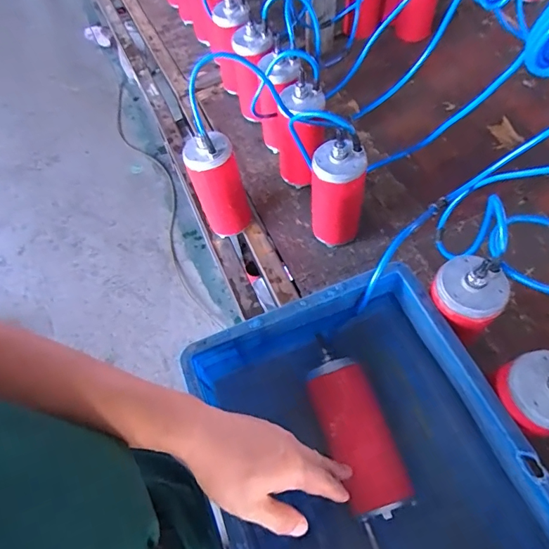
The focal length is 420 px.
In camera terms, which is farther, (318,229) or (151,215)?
(151,215)

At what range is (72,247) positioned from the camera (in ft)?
5.525

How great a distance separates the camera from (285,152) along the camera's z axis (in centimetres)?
78.9

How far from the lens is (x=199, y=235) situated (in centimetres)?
170.4

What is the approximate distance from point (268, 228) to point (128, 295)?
100.9cm

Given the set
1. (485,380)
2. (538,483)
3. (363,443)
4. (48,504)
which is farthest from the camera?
(363,443)

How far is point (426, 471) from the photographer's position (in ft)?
1.797

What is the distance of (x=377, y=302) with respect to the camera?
57.6 centimetres

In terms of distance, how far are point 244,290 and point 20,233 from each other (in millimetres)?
1429

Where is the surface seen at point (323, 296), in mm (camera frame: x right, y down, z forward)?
(57, 25, 511)

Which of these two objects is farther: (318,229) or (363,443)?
(318,229)

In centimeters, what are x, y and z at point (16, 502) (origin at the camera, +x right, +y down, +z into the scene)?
(-14.6, 12.9, 23.9)

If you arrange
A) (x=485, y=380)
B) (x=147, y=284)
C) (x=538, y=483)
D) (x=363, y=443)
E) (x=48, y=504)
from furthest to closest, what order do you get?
(x=147, y=284)
(x=363, y=443)
(x=485, y=380)
(x=538, y=483)
(x=48, y=504)

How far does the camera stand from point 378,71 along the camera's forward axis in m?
0.958

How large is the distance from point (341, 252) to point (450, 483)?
35.5 centimetres

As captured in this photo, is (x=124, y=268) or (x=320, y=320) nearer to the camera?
(x=320, y=320)

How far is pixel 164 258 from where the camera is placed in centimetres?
160.8

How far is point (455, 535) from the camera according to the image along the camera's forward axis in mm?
509

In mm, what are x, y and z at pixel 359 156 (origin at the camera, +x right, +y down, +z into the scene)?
(114, -161, 572)

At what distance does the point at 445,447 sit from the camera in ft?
1.794

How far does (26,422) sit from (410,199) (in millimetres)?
632

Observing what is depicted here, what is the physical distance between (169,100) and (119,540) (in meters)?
2.307

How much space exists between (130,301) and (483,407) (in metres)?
1.361
